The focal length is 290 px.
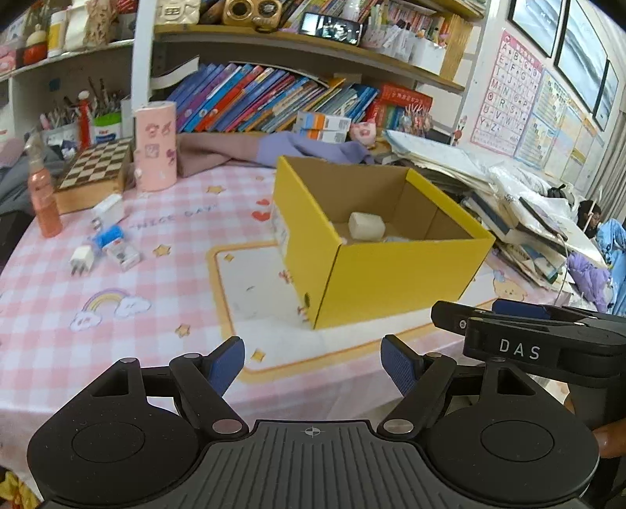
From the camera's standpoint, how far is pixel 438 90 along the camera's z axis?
2.895 feet

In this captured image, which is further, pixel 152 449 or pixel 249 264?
pixel 249 264

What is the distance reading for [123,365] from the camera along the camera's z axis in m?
0.080

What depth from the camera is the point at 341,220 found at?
0.500 metres

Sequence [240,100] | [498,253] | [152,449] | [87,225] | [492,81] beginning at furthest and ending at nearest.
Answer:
[492,81] → [240,100] → [498,253] → [87,225] → [152,449]

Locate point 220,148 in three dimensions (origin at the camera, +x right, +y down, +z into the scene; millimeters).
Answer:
(-208, -271, 586)

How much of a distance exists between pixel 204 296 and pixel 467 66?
1027mm

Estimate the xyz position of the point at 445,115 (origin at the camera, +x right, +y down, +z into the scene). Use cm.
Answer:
(46.8, -55.5, 86.6)

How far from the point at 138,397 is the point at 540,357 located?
0.149m

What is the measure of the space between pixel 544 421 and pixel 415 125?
932mm

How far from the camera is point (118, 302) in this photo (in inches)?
11.18

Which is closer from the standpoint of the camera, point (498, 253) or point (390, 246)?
point (390, 246)

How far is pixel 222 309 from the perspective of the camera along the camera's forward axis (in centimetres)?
31.4

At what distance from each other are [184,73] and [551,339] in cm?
75.9

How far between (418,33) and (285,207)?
2.231ft

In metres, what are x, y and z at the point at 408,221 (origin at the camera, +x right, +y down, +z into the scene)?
(0.166, -0.086, 0.493)

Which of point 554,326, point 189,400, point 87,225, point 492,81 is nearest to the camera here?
point 189,400

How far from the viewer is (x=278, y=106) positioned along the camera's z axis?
69.8 centimetres

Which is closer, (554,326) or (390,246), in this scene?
(554,326)

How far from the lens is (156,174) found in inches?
18.16

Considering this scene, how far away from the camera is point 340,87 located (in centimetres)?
72.2

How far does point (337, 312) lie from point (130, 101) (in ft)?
2.254

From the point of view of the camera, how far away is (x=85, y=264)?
29.2 cm
